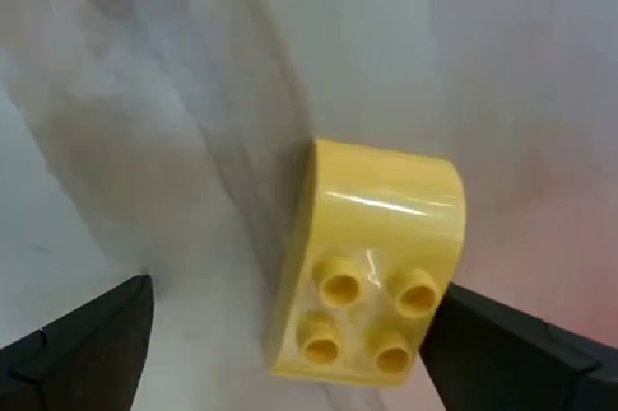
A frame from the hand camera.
<question>fingertips—the yellow block @ (371, 260) distance?</question>
<answer>about 33 millimeters</answer>
